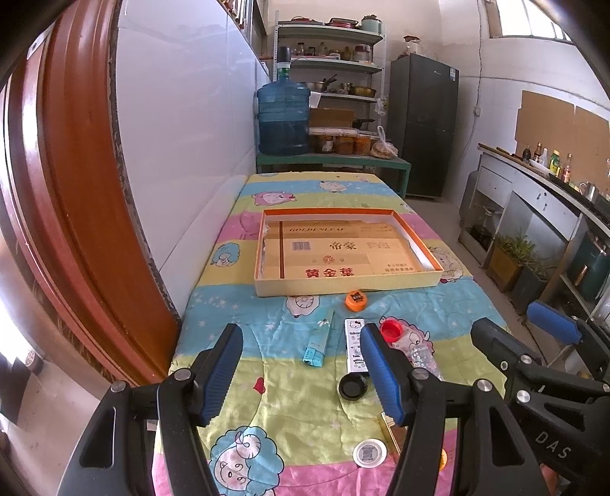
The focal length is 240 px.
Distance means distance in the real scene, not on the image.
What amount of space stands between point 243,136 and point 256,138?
12.74 inches

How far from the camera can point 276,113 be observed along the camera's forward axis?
3.122ft

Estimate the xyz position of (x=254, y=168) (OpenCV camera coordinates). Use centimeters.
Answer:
(-21.9, -45.4, 100.1)

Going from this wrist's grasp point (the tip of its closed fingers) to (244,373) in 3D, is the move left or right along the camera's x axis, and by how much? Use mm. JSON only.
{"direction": "left", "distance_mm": 64}

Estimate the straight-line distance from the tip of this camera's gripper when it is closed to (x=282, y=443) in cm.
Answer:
14.2

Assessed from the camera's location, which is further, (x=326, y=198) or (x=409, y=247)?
(x=326, y=198)

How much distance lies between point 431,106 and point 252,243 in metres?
2.17

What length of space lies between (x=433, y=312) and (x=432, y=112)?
2.17 meters

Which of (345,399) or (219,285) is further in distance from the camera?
(219,285)

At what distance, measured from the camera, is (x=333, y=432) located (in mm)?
186

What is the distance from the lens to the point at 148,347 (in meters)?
0.22

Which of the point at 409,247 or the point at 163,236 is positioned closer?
the point at 163,236

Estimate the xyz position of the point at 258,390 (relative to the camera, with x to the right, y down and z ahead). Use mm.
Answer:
(-46, 132, 221)

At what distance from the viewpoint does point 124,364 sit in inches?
8.49

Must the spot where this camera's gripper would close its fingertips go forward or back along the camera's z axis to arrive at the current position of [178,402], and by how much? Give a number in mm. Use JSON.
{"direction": "back", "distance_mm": 72}

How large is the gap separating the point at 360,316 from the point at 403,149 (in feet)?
6.78

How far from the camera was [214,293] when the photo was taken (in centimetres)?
33.3

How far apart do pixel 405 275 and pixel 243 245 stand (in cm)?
29.3

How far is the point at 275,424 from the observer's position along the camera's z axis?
19.1cm

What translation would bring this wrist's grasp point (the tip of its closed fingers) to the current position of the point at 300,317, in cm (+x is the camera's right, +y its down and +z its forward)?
(-0.2, 3.2, 17.4)

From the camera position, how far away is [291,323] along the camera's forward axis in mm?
296

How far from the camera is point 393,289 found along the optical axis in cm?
34.2

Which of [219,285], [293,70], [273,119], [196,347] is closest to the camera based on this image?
[196,347]

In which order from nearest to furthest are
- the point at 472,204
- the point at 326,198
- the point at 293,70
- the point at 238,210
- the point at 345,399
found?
the point at 345,399, the point at 238,210, the point at 326,198, the point at 472,204, the point at 293,70

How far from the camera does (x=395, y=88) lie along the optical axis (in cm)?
160.6

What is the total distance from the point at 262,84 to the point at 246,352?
4.817 feet

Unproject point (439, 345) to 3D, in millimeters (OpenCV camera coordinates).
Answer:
(183, 106, 260)
